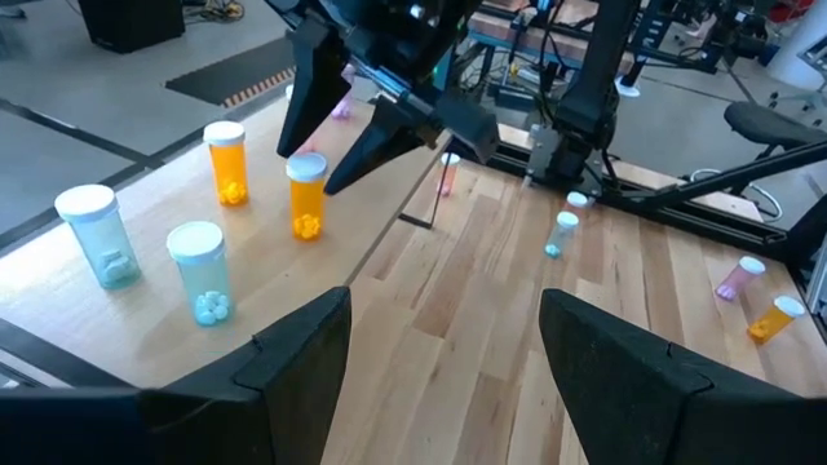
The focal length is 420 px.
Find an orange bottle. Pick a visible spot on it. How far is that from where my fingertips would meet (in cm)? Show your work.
Where the fingertips would meet: at (454, 309), depth ≈ 11.0 cm
Orange bottle: at (225, 131), depth ≈ 30.1 cm
Ahead = object depth - fingertip depth = 30.1 - 11.0 = 19.1 cm
Right of the fingertips ≈ -14.8 cm
Down from the fingertips ≈ -9.5 cm
Distance = √(ahead² + right² + down²) = √(19.1² + (-14.8)² + (-9.5)²) = 26.0 cm
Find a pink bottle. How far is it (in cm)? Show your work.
Pixel: (751, 269)
Opposite edges: (720, 297), (757, 260)
Span in the image = √((757 - 720)² + (297 - 260)²) = 52 px
Actual span ≈ 6.6 cm
Distance = focal length × actual span / span in the image = 420 × 6.6 / 52 = 53.3 cm
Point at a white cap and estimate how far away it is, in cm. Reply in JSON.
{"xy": [87, 202], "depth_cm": 22.7}
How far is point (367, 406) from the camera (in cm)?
38.2
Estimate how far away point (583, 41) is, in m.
1.538
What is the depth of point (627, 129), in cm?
281.7
